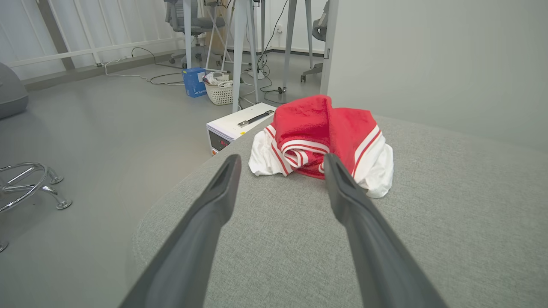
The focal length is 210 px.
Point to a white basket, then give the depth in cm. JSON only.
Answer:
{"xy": [219, 91], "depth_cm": 143.9}

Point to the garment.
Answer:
[325, 136]

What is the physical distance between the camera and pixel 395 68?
0.628 metres

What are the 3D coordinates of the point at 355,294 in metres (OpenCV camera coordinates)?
(0.075, 0.134, 0.186)

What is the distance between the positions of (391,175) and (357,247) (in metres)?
0.252

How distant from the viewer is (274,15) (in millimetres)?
2659

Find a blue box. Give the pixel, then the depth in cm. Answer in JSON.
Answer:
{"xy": [193, 81], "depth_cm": 157.1}

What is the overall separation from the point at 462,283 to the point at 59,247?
944 mm

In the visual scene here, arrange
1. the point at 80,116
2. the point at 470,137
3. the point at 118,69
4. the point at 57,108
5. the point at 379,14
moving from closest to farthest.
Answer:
the point at 470,137 < the point at 379,14 < the point at 80,116 < the point at 57,108 < the point at 118,69

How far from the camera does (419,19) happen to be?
0.540m

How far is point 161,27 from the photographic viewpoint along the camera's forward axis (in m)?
2.597

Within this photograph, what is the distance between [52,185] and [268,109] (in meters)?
0.980

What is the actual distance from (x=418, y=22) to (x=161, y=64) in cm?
287.4

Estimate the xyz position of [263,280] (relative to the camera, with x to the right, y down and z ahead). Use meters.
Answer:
(-0.009, 0.131, 0.203)

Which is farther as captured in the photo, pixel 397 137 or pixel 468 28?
pixel 468 28

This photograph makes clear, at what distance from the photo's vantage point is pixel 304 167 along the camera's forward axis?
0.299 metres

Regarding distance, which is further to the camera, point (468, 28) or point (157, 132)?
point (157, 132)

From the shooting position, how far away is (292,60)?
269.8cm

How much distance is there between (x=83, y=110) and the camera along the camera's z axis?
1.525 metres

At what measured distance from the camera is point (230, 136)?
797mm
